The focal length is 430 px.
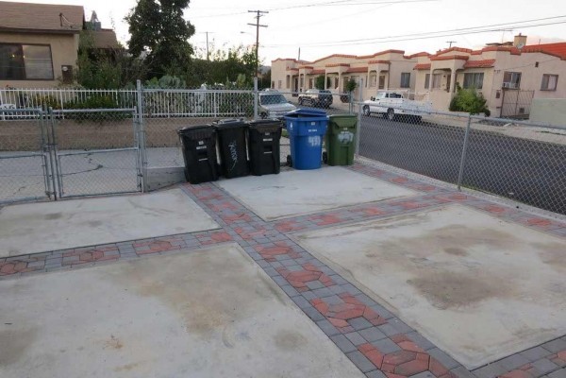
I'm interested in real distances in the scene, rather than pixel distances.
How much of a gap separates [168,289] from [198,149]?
434 centimetres

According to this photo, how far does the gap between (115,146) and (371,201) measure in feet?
30.8

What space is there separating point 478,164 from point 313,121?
5409mm

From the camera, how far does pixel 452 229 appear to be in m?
5.95

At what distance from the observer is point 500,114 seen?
1154 inches

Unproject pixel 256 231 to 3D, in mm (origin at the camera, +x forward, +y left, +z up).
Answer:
(5832, 360, -575)

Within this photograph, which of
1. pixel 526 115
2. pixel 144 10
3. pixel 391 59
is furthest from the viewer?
pixel 391 59

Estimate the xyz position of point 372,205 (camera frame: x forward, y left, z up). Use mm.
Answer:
(7004, -1435, -266)

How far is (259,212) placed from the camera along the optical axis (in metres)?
6.62

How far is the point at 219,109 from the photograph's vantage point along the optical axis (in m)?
14.1

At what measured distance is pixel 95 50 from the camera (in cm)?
2045

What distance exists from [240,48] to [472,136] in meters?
21.2

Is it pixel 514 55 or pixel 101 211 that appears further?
pixel 514 55

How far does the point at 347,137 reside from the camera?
32.4ft

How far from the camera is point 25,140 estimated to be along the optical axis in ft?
41.7

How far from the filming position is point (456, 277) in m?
4.54

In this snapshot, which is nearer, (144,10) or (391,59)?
(144,10)

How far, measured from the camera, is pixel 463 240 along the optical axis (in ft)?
18.2

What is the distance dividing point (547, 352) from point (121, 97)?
13.1 m

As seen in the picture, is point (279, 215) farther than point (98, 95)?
No

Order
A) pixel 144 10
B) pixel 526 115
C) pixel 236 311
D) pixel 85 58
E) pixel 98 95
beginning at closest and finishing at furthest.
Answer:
1. pixel 236 311
2. pixel 98 95
3. pixel 85 58
4. pixel 144 10
5. pixel 526 115

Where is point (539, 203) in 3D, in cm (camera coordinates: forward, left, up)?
(809, -477, -27)

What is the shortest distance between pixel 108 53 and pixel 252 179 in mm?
16664
